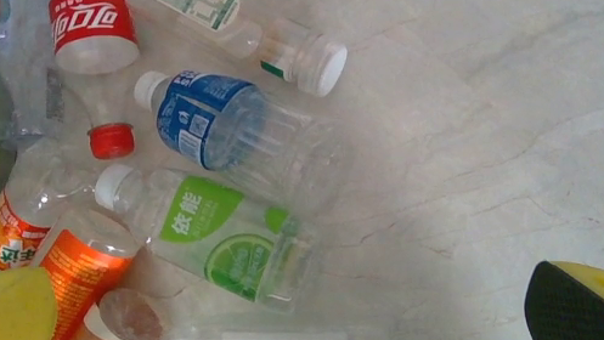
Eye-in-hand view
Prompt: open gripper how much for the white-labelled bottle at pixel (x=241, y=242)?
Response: Approx. 5.5 centimeters

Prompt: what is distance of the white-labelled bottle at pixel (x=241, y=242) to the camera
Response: Approx. 28.4 centimeters

